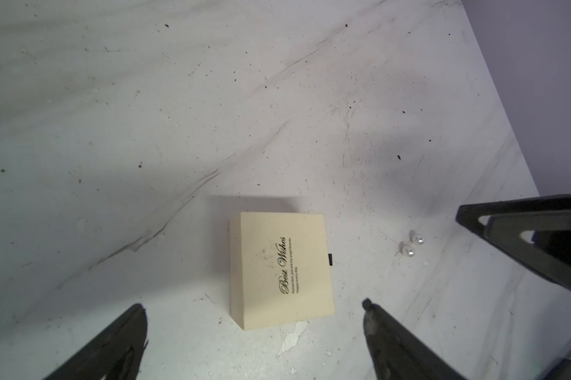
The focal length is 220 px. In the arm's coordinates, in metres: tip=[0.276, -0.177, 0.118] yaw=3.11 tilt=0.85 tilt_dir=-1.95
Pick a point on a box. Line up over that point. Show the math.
Box: pixel (281, 286)
Going straight down, the gripper lands at: (215, 293)
Gap right in the picture ~ 0.044 m
Gap up in the picture ~ 0.006 m
Picture right, in the arm's axes = (cos(yaw), sin(yaw)) = (cos(3.11), sin(3.11)) = (-1.000, 0.032)
Picture up, in the arm's axes = (-sin(yaw), cos(yaw)) = (-0.032, -1.000)
Move = gap right * picture right + gap up * picture up = 0.044 * (-1.000, 0.032) + 0.006 * (-0.032, -1.000) = (-0.044, -0.005) m
New position = tip + move = (0.276, -0.177) + (-0.044, -0.005) = (0.232, -0.182) m
Length of the move = sqrt((-0.044)**2 + (-0.005)**2) = 0.044 m
Lined up already (within 0.02 m)? 0.044 >= 0.02, so no
